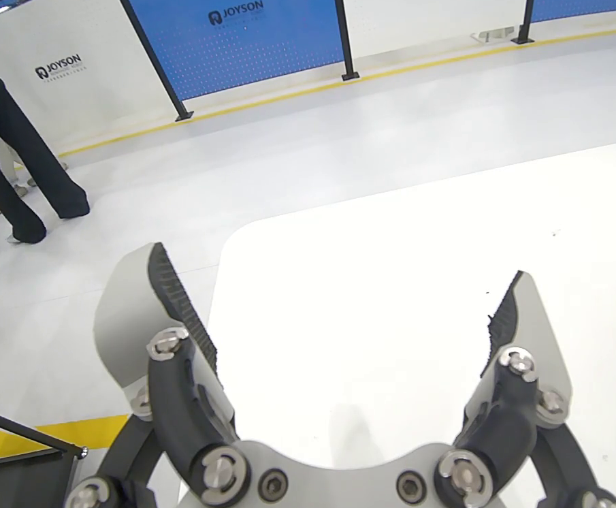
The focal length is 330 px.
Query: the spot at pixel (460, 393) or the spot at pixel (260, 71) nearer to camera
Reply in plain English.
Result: The spot at pixel (460, 393), I think.
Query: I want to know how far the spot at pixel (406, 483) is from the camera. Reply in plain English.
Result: Roughly 2.3 in.
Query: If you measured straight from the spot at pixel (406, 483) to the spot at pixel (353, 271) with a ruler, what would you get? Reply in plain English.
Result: It comes to 11.9 in.
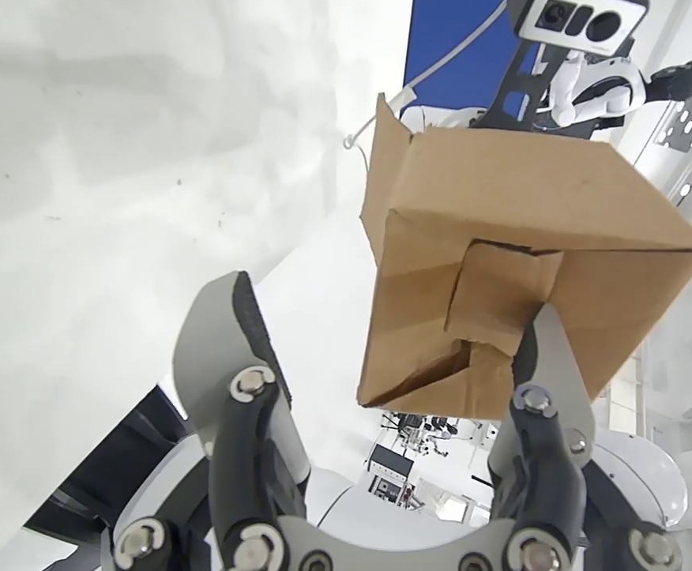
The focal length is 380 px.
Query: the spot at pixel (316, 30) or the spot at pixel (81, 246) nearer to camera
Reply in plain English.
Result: The spot at pixel (81, 246), I think.
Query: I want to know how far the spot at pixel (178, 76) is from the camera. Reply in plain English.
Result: Roughly 9.8 in.
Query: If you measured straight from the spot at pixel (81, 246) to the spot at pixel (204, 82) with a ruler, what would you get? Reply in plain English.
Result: It comes to 5.2 in.
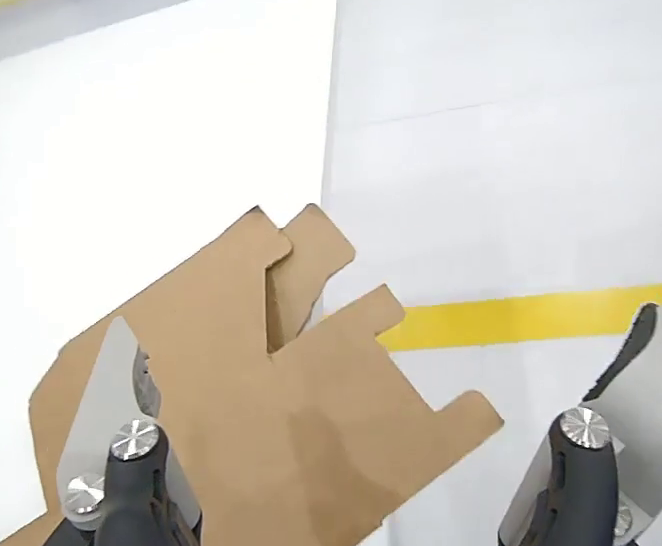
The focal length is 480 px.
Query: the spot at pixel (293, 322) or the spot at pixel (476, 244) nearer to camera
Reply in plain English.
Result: The spot at pixel (293, 322), I think.
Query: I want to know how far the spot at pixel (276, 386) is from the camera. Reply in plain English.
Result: Roughly 7.9 in.
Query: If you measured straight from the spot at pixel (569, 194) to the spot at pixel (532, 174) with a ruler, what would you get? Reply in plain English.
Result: It comes to 3.9 in.
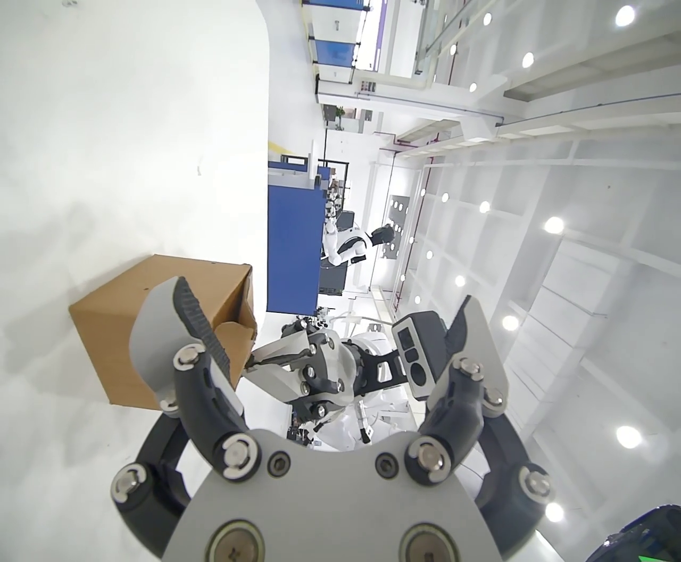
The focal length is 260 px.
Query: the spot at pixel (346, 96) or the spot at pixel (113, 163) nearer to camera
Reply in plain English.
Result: The spot at pixel (113, 163), I think.
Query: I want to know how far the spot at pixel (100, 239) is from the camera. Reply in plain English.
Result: Roughly 6.0 in.
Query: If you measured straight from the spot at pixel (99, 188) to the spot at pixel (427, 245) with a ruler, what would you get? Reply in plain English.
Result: It comes to 300.6 in.
